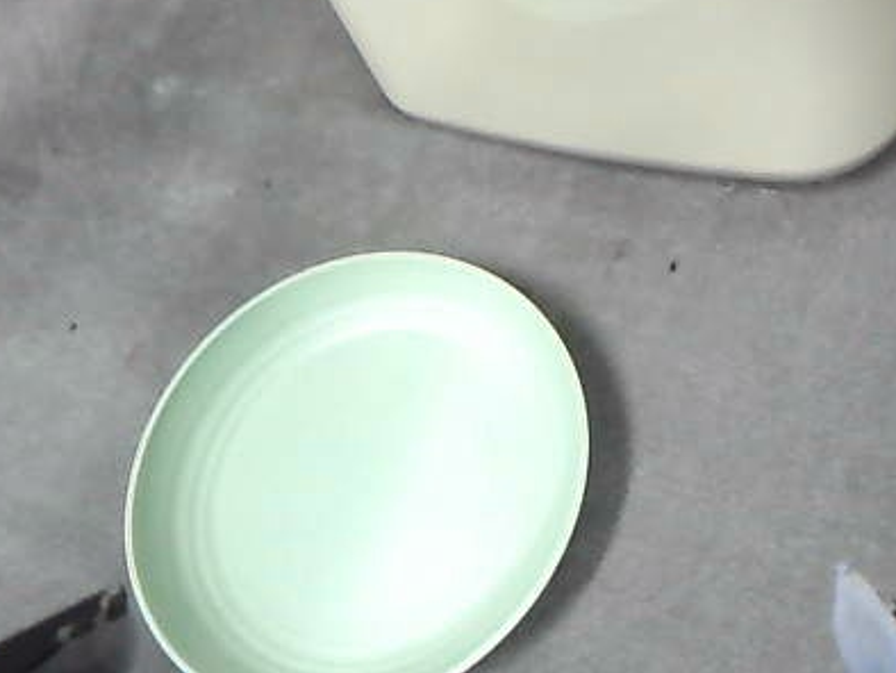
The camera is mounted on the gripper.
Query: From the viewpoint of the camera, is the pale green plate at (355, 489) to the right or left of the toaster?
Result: left
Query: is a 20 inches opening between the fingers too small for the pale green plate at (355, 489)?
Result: no
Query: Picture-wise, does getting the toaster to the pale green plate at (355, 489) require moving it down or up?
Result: down
